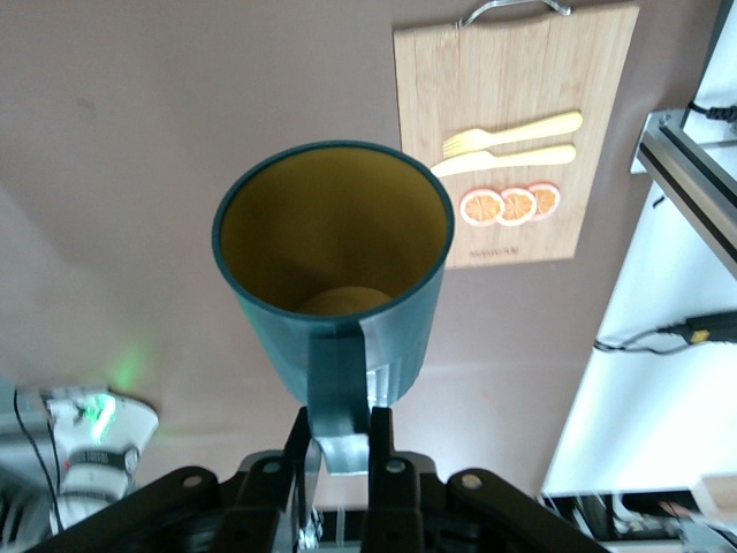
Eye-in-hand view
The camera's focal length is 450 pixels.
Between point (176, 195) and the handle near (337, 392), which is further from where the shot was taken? point (176, 195)
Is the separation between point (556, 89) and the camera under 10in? no
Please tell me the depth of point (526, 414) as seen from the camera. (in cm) 102.5cm
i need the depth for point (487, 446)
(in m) 1.140m
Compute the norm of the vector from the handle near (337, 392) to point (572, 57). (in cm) 48.0cm
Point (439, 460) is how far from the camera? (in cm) 119.3cm
